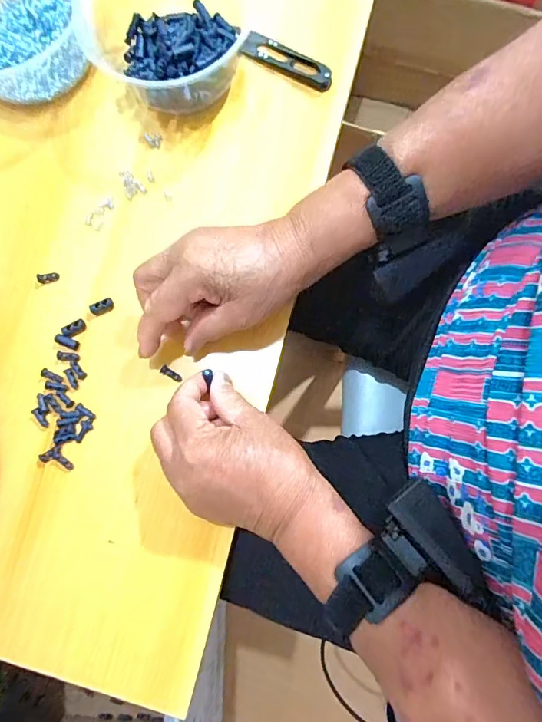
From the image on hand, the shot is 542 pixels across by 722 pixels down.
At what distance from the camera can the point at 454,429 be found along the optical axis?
0.270m

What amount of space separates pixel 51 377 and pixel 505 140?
1.152 feet

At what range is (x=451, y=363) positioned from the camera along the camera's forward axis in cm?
29.2

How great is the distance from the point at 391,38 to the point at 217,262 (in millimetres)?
709

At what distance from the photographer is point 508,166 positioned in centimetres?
27.0

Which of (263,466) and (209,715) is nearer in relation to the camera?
(263,466)

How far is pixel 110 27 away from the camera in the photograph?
39.3 cm

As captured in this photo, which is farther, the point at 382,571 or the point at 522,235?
the point at 522,235

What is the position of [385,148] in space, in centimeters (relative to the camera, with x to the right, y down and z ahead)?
(7.1, -13.1, 28.4)

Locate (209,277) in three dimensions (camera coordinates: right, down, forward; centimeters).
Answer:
(-4.0, -5.2, 28.8)

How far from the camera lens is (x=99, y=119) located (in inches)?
15.60

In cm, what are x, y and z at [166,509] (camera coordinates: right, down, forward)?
(-7.9, 11.4, 33.2)

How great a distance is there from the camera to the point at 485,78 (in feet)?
0.845

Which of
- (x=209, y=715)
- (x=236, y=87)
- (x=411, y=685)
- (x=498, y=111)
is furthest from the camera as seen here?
(x=209, y=715)

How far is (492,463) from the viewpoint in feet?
0.762

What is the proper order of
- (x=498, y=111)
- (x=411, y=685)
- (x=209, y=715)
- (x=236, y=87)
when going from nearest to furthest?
(x=411, y=685)
(x=498, y=111)
(x=236, y=87)
(x=209, y=715)

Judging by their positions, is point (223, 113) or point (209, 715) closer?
point (223, 113)

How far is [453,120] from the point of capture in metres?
0.261

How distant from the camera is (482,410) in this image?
0.246 m

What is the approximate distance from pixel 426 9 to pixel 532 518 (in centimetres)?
80.4

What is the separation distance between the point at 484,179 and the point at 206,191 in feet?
0.697

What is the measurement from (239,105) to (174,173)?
76mm

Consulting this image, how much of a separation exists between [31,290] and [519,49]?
37.0cm
